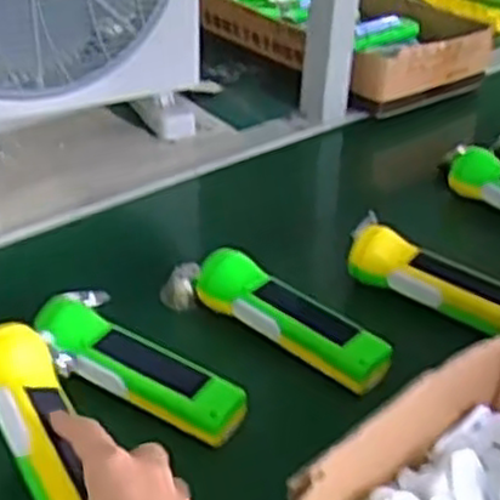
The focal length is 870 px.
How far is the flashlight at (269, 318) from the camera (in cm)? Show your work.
Endpoints: (174, 266), (390, 366)
Actual span: about 19.2 cm
Span in the image = sqrt((390 - 174)^2 + (366 - 266)^2) = 238 px
Distance = focal length * actual span / span in the image = 870 * 19.2 / 238 = 70.2 cm
